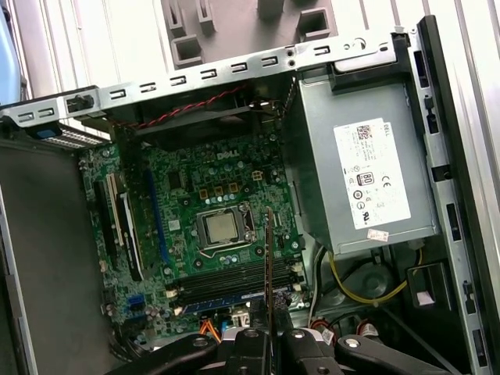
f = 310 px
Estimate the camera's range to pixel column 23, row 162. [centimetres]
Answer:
29 centimeters
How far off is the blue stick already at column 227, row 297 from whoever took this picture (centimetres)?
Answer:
36 centimeters
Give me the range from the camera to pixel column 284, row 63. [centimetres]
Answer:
22 centimeters
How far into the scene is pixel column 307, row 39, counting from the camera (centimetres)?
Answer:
35 centimeters
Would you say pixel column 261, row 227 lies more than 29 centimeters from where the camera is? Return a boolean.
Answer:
true
